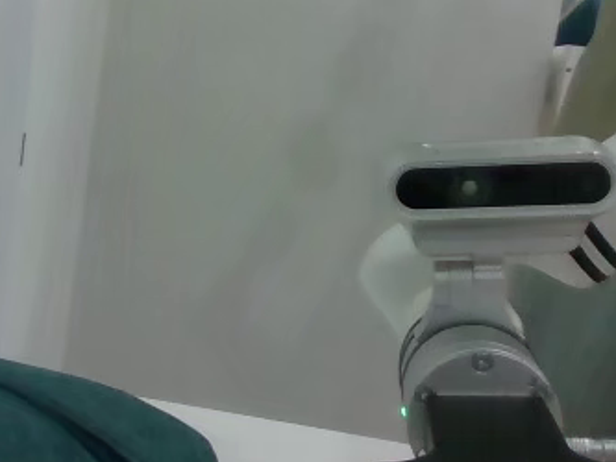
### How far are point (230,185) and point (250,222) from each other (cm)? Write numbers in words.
Seven centimetres

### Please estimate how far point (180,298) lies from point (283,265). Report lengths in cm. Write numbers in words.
Seventeen centimetres

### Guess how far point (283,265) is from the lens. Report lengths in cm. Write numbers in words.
One hundred seventy-five centimetres

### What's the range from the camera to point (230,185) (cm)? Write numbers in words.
One hundred seventy-two centimetres

